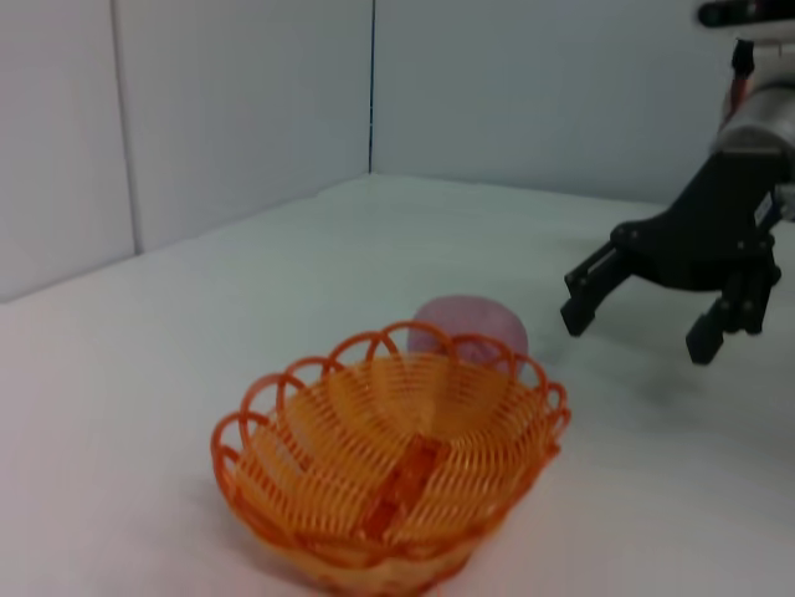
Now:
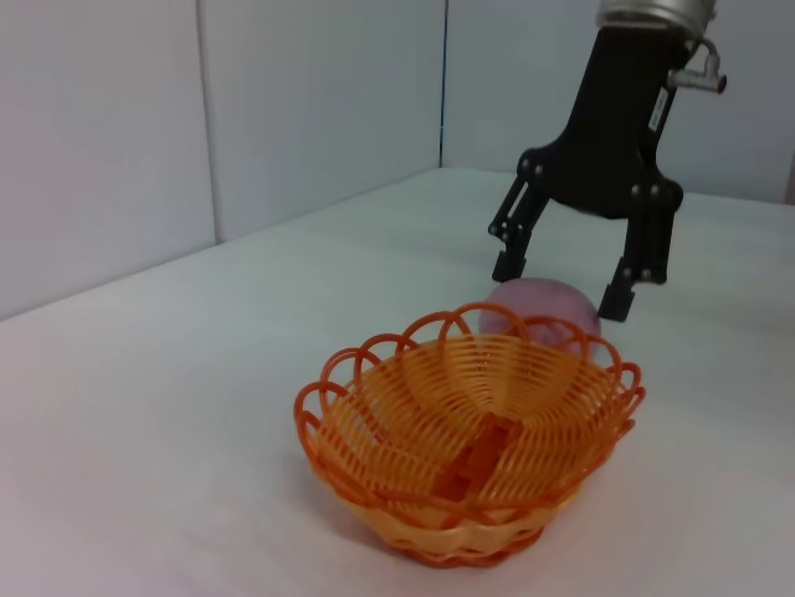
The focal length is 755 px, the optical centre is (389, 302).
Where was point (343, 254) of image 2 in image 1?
[269, 265]
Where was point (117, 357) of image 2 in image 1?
[24, 381]
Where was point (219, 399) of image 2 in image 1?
[135, 426]
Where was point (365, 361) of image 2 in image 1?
[289, 386]
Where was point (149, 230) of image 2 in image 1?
[61, 242]
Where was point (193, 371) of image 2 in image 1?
[107, 395]
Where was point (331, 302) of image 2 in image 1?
[256, 317]
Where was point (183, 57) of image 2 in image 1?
[96, 61]
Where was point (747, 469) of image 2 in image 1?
[669, 486]
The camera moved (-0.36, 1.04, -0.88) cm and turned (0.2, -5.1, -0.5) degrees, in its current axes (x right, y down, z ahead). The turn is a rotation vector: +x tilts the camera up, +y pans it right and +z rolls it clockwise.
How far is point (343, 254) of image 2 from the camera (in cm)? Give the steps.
Same point in image 1: (269, 265)
Lens distortion: small
Without the rotation = (269, 265) rotated by (-0.2, 5.1, 0.5) degrees = (337, 267)
Disparity in y = 267 - 254 = 13 px
Pixels from centre = 267 - 302 = -35 px
Depth = (focal length * move down - pixels from centre * move ahead) / disparity = (755 * 1.04 - (-35) * (-0.88)) / 13 = (785.2 - 30.8) / 13 = 754.4 / 13 = 58.0 cm
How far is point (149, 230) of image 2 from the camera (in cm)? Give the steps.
Same point in image 1: (61, 242)
Lens distortion: small
Without the rotation = (61, 242) rotated by (-0.2, 5.1, 0.5) degrees = (139, 244)
Disparity in y = 244 - 230 = 14 px
Pixels from centre = 244 - 302 = -58 px
Depth = (focal length * move down - pixels from centre * move ahead) / disparity = (755 * 1.04 - (-58) * (-0.88)) / 14 = (785.2 - 51.04) / 14 = 734.16 / 14 = 52.4 cm
